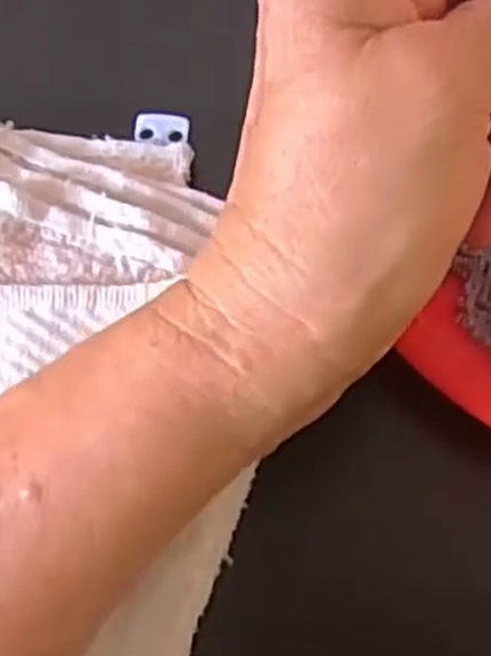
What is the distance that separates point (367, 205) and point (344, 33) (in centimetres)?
3.4

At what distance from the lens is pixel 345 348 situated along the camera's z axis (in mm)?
192

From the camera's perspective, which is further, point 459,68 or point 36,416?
point 36,416

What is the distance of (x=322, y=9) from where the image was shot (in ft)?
0.596

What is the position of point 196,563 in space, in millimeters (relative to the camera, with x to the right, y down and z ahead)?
(-14, 67, 252)

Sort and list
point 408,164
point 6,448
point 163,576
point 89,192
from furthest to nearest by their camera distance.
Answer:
1. point 89,192
2. point 163,576
3. point 6,448
4. point 408,164

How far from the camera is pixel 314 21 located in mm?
182

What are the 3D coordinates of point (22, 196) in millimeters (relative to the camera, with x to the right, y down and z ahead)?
(-70, -41, 280)

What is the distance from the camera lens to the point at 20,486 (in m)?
0.195

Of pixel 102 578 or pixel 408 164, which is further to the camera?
pixel 102 578

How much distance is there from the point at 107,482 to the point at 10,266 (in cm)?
10.5

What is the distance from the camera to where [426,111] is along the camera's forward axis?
0.175 m

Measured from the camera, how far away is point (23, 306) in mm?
268

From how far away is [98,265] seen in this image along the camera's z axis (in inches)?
10.80

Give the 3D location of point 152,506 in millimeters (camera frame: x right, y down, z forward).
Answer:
(-21, 41, 203)

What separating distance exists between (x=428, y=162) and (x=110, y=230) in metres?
0.128

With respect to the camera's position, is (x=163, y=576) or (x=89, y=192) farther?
(x=89, y=192)

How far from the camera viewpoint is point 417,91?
0.571 feet

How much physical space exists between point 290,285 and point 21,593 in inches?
3.60

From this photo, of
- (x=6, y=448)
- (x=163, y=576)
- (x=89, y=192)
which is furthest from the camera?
(x=89, y=192)

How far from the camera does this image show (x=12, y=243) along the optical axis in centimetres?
27.7

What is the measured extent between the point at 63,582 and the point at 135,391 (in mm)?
48
